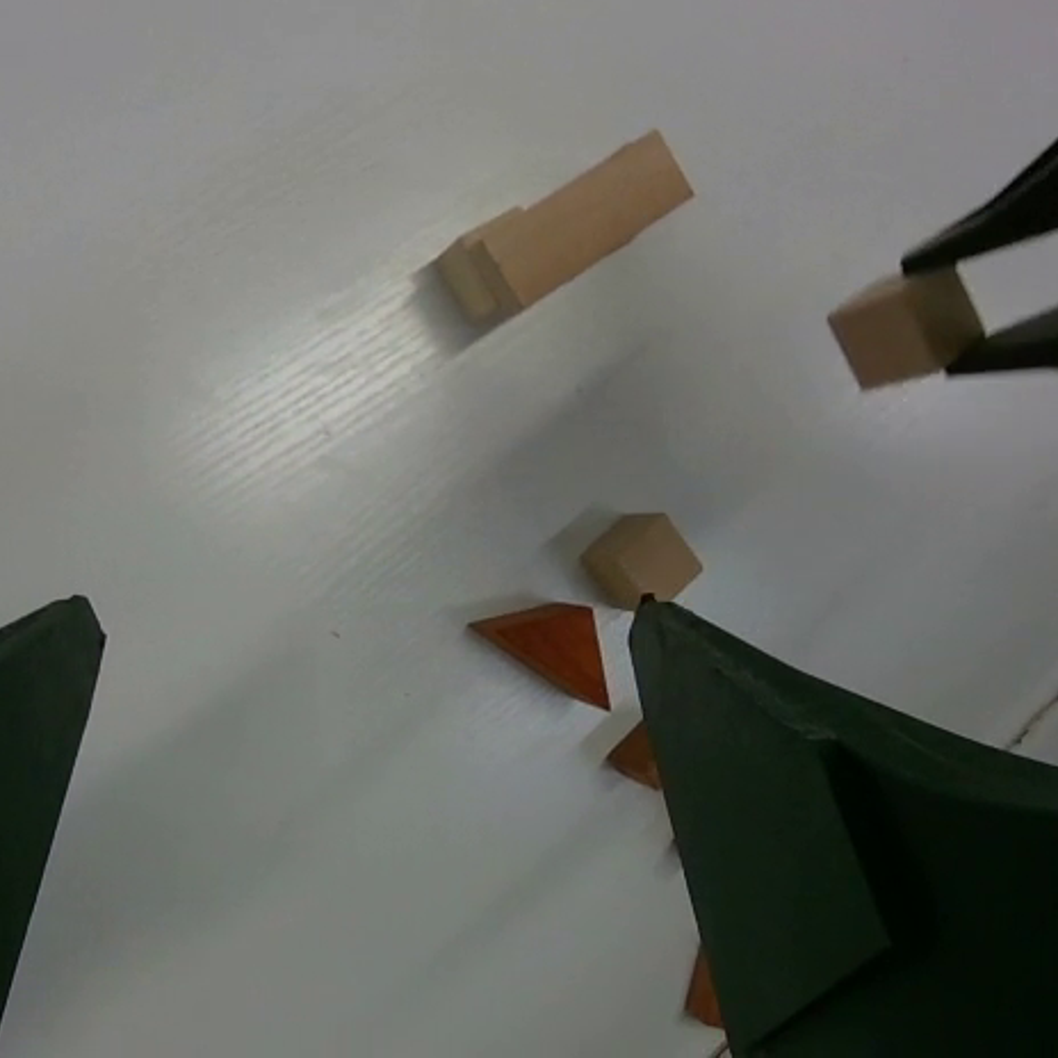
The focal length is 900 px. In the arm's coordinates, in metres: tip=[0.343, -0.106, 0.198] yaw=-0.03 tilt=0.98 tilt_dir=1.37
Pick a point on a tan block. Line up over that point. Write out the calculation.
Tan block: pixel (901, 329)
Spot straight below the gripper: (254, 605)
Gap right in the image ≈ 0.194 m
Gap up in the image ≈ 0.086 m
Image right, in the arm's axes = (cos(yaw), sin(yaw)) = (cos(-0.03), sin(-0.03)) = (1.000, -0.030)
Image up, in the arm's axes = (-sin(yaw), cos(yaw)) = (0.030, 1.000)
Move = gap right · image right + gap up · image up = 0.194 · (1.000, -0.030) + 0.086 · (0.030, 1.000) = (0.197, 0.080) m
Goal = tip + move = (0.343, -0.106) + (0.197, 0.080) = (0.540, -0.026) m
Distance to move = √(0.197² + 0.080²) = 0.213 m
Lined up to begin with (within 0.02 m)? 0.213 ≥ 0.02, so no
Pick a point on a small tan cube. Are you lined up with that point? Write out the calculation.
Small tan cube: pixel (644, 555)
Spot straight below the gripper: (254, 605)
Gap right in the image ≈ 0.150 m
Gap up in the image ≈ 0.017 m
Image right, in the arm's axes = (cos(yaw), sin(yaw)) = (cos(-0.03), sin(-0.03)) = (1.000, -0.030)
Image up, in the arm's axes = (-sin(yaw), cos(yaw)) = (0.030, 1.000)
Move = gap right · image right + gap up · image up = 0.150 · (1.000, -0.030) + 0.017 · (0.030, 1.000) = (0.151, 0.013) m
Goal = tip + move = (0.343, -0.106) + (0.151, 0.013) = (0.494, -0.093) m
Distance to move = √(0.151² + 0.013²) = 0.152 m
Lined up (within 0.02 m)? 0.152 ≥ 0.02, so no
